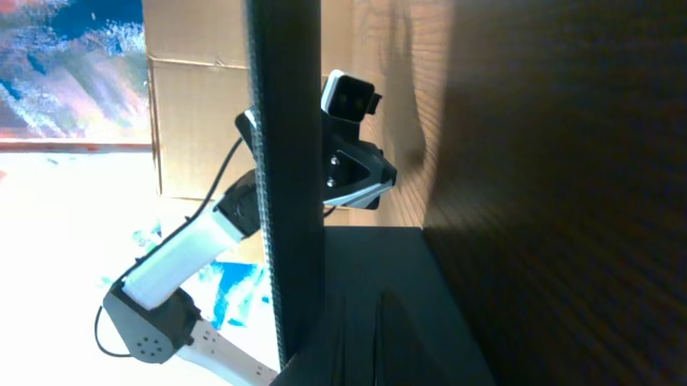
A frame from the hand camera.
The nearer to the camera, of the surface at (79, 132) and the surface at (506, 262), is the surface at (506, 262).
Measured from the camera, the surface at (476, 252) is 17.8 cm away.
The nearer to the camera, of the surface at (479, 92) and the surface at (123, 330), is the surface at (479, 92).
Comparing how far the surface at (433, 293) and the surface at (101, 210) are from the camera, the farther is the surface at (101, 210).
